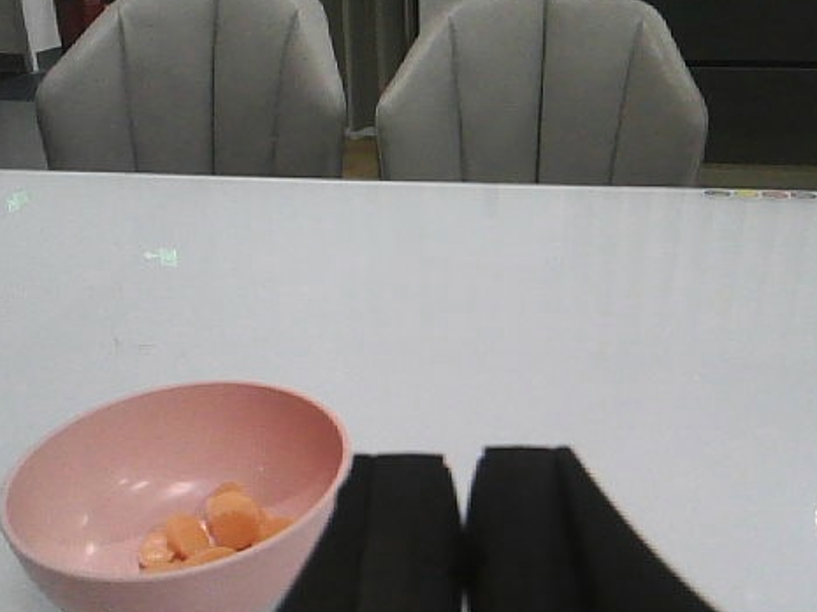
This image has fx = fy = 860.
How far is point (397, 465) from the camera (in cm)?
11.2
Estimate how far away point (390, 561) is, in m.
0.092
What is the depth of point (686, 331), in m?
0.597
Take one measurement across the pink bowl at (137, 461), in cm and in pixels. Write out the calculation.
Real span ~ 12.8 cm
Opposite edges: (23, 567), (350, 449)
Span in the image = sqrt((350 - 23)**2 + (567 - 449)**2) = 348 px
